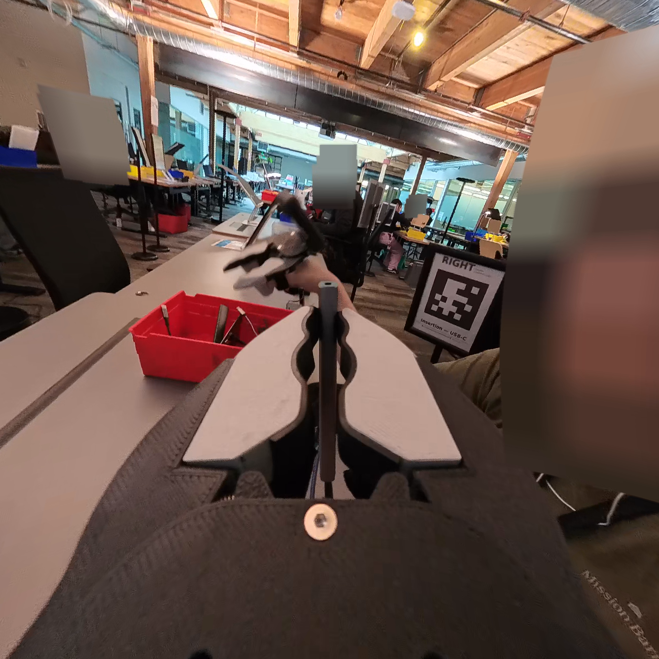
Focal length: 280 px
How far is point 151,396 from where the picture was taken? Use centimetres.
~49 cm

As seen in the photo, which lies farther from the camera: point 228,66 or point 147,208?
point 228,66

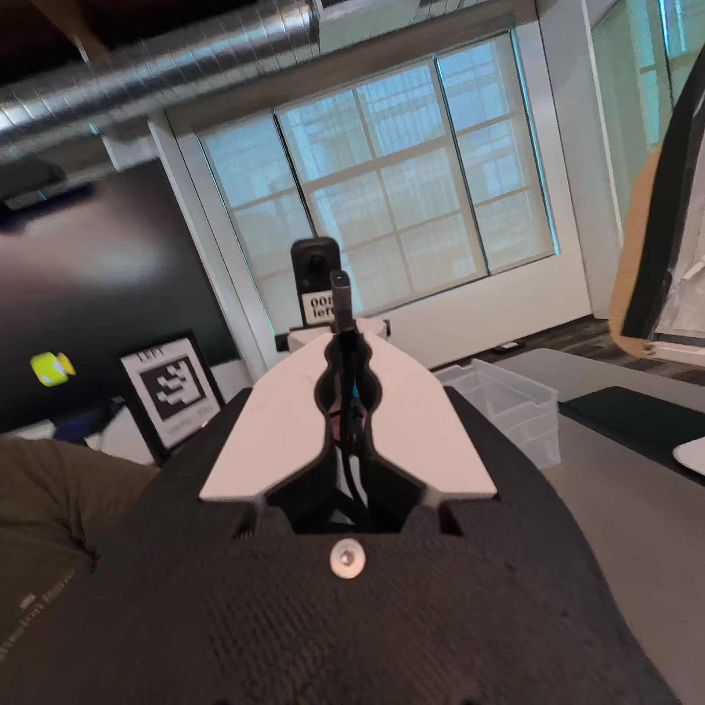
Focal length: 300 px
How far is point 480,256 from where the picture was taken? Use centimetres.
~301 cm

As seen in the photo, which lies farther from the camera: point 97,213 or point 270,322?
point 270,322

